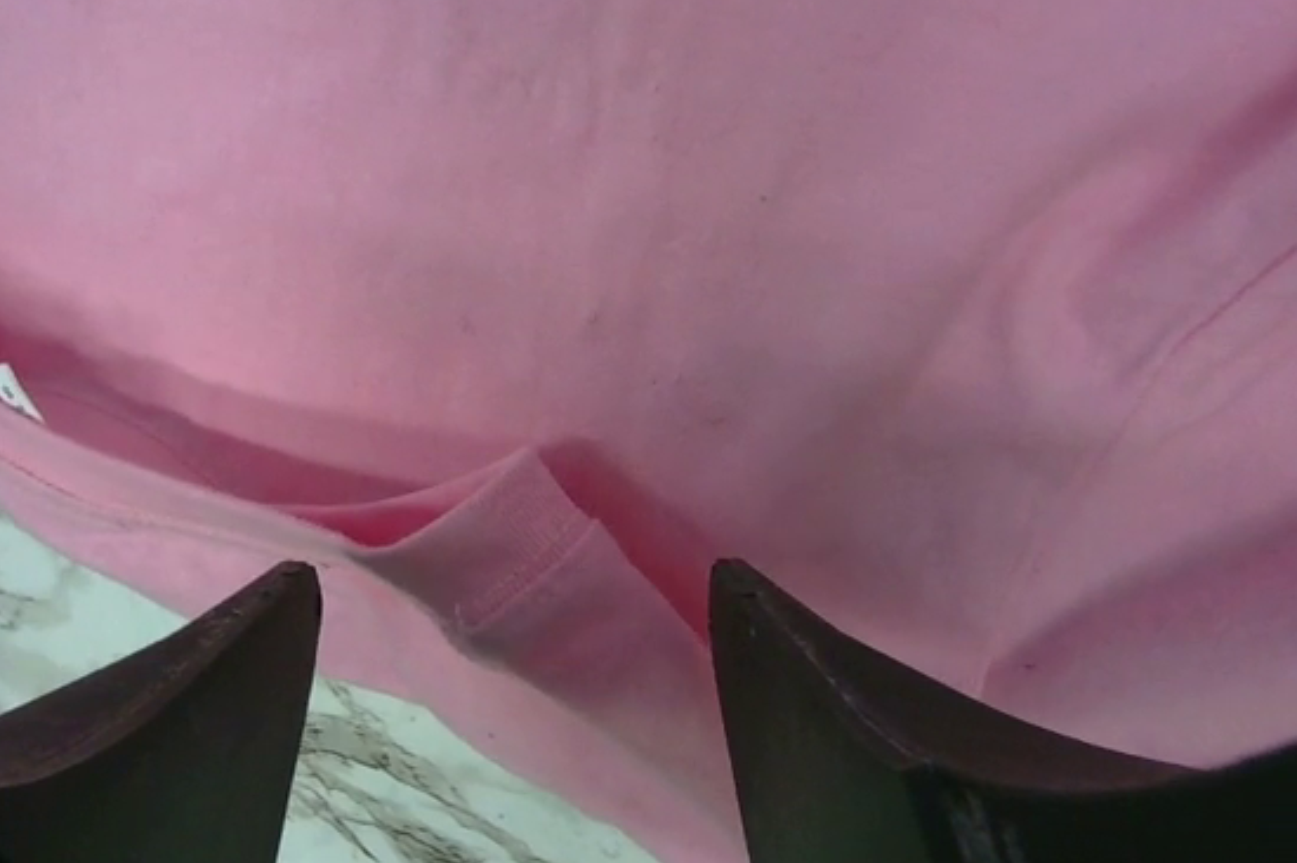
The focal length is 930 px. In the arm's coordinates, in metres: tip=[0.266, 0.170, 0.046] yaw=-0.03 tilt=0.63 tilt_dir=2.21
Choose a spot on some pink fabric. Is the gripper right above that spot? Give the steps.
Pink fabric: pixel (508, 258)
Where the gripper would land: (534, 556)
Offset right in the picture ≈ -0.013 m
Offset up in the picture ≈ 0.046 m
Picture right, in the arm's axes = (cos(yaw), sin(yaw)) = (cos(-0.03), sin(-0.03)) = (1.000, -0.030)
Picture up, in the arm's axes = (-sin(yaw), cos(yaw)) = (0.030, 1.000)
Move = offset right × picture right + offset up × picture up = -0.013 × (1.000, -0.030) + 0.046 × (0.030, 1.000) = (-0.012, 0.046) m
Target = tip + move = (0.266, 0.170) + (-0.012, 0.046) = (0.254, 0.216) m
Length of the move = √((-0.012)² + 0.046²) = 0.048 m
Lined up (within 0.02 m)? 0.048 ≥ 0.02, so no
